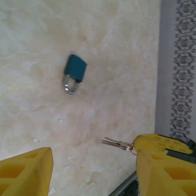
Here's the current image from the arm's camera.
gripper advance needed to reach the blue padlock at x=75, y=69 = 7.7 inches
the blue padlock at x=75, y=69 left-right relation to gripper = left
